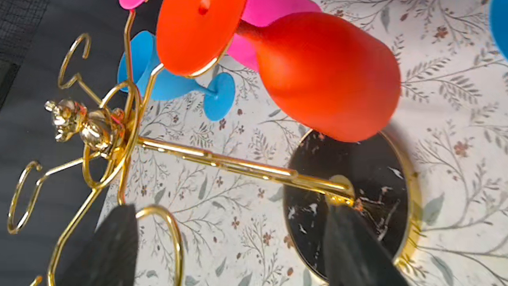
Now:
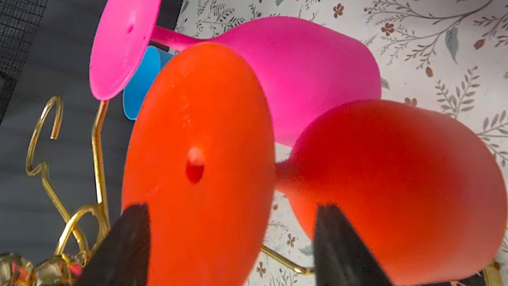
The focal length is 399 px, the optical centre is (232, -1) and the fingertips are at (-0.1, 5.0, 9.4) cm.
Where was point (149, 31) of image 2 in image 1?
out of view
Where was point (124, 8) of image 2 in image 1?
out of view
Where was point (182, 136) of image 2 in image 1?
out of view
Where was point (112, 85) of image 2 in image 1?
out of view
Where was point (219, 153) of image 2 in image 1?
[219, 1]
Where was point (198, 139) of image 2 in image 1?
out of view
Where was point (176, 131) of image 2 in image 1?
out of view
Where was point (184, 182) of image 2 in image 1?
[196, 15]
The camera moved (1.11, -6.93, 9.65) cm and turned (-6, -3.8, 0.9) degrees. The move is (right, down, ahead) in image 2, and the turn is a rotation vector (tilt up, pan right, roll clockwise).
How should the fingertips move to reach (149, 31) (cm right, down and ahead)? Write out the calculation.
Match in image 1: out of view, so can't triangulate
Depth ≈ 18.4 cm
Right of the camera = (x - centre x) · depth / focal length = (149 - 232) · 18.4 / 399 = -3.8 cm
Down from the camera = (y - centre y) · depth / focal length = (31 - (-1)) · 18.4 / 399 = 1.5 cm
From the fingertips = (right, down, depth) - fingertips = (-3.8, 1.5, 18.4) - (-0.1, 5.0, 9.4) = (-3.7, -3.5, 9.0) cm
If I closed now, would that point be between the fingertips? no
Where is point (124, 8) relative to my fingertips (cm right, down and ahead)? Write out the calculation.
Match in image 1: out of view, so can't triangulate
Depth ≈ 21.8 cm
Right of the camera = (x - centre x) · depth / focal length = (124 - 232) · 21.8 / 399 = -5.9 cm
Down from the camera = (y - centre y) · depth / focal length = (8 - (-1)) · 21.8 / 399 = 0.5 cm
From the fingertips = (right, down, depth) - fingertips = (-5.9, 0.5, 21.8) - (-0.1, 5.0, 9.4) = (-5.8, -4.5, 12.4) cm
If I closed now, would that point be between the fingertips? no
